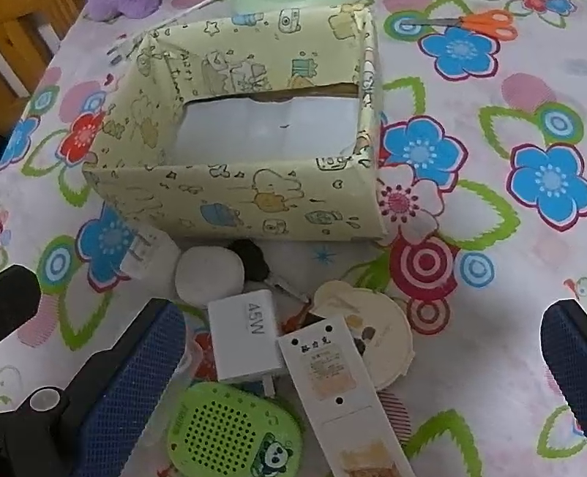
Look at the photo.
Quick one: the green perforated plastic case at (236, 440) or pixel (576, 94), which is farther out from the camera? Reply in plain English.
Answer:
Pixel (576, 94), I'd say.
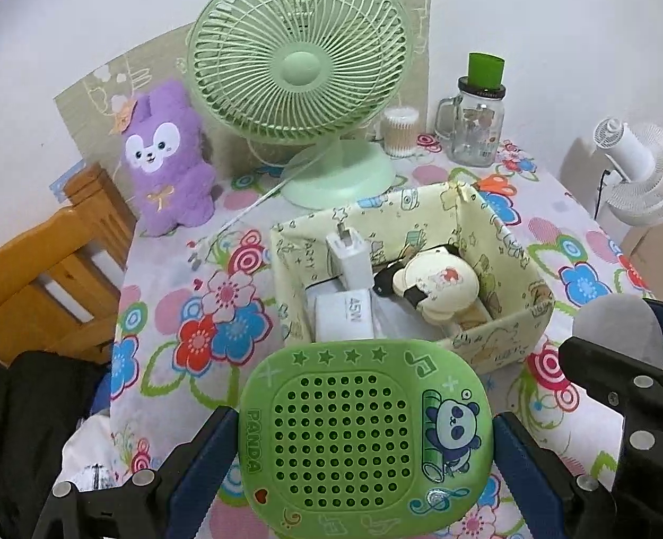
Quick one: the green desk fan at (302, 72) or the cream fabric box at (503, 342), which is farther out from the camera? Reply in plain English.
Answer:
The green desk fan, I'd say.
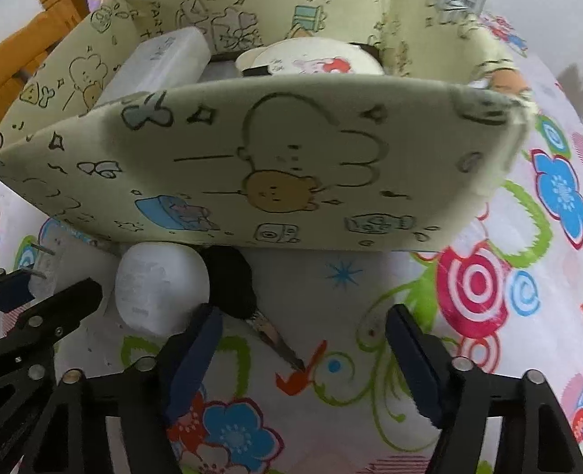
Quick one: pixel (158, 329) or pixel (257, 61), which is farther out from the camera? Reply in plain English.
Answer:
Pixel (257, 61), I'd say.
